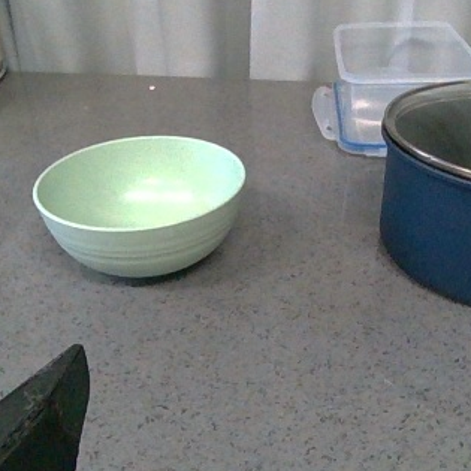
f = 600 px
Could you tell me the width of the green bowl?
4.7 inches
